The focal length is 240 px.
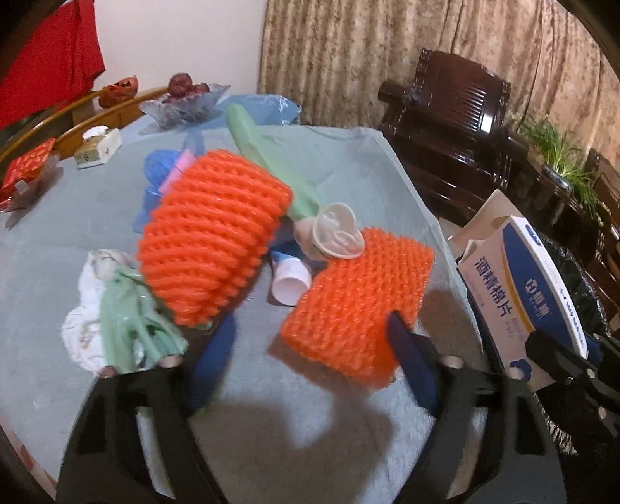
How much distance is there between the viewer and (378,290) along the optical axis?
5.35 inches

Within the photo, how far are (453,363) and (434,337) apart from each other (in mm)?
101

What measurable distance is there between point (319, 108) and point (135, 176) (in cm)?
207.9

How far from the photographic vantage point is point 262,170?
5.65 inches

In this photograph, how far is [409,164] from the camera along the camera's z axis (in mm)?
1113

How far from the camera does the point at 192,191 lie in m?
0.126

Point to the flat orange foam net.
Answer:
[357,306]

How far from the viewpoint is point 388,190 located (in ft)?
0.921

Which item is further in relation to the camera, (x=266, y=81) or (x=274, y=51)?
(x=266, y=81)

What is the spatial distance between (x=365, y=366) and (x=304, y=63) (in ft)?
7.853

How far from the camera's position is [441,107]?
124.1 centimetres

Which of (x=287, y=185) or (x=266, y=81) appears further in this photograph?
(x=266, y=81)

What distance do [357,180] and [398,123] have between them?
1030mm

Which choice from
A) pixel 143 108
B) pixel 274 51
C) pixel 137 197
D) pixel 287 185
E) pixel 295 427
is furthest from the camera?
pixel 274 51

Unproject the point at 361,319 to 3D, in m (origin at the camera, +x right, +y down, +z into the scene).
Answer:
(0.026, 0.034, 0.121)

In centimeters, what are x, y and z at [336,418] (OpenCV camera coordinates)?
(1.4, 9.9, 11.9)

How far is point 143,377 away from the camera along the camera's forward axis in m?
0.058

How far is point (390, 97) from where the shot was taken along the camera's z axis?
96.9 centimetres
